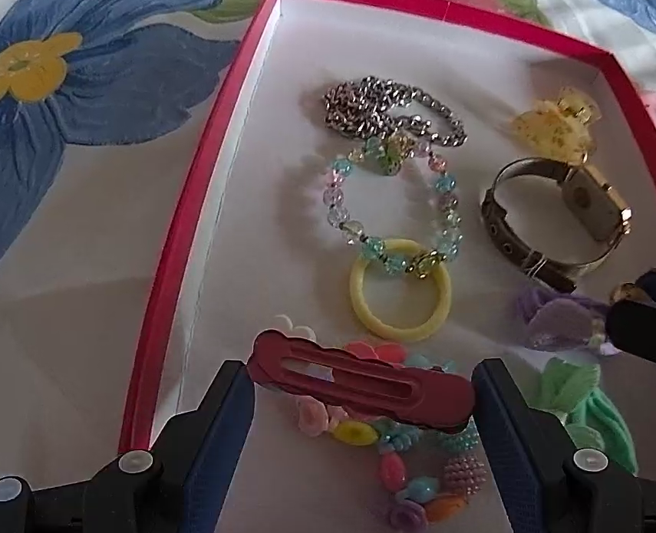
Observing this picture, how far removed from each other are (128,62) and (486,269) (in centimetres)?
21.0

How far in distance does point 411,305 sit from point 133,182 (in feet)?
0.396

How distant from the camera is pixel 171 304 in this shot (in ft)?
0.441

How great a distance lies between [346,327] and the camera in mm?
155

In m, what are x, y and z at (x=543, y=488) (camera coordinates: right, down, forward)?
(0.037, 0.039, 0.070)

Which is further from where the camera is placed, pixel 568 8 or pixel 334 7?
pixel 568 8

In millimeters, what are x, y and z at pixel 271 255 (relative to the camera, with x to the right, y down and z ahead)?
(-20, -4, 167)

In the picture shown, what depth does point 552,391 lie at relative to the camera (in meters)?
0.143

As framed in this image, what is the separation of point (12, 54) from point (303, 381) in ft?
0.942

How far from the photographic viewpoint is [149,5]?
256 millimetres

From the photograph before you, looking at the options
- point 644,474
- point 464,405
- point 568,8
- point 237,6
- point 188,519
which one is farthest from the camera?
point 568,8

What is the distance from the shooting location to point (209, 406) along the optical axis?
9.9 centimetres

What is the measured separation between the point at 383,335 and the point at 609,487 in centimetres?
9.5

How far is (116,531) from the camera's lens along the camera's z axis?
0.061 metres

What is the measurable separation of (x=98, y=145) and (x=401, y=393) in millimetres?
170

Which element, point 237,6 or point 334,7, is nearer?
point 334,7

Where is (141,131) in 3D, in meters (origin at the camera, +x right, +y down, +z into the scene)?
(-0.085, -0.060, 0.196)

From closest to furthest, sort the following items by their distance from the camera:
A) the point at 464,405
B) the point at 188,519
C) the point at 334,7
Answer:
the point at 188,519 < the point at 464,405 < the point at 334,7

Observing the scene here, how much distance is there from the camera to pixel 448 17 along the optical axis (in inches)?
9.42

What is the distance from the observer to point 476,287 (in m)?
0.169

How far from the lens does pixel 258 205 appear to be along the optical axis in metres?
0.177

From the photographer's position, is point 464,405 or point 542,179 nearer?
point 464,405

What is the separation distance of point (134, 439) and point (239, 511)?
1.55 inches
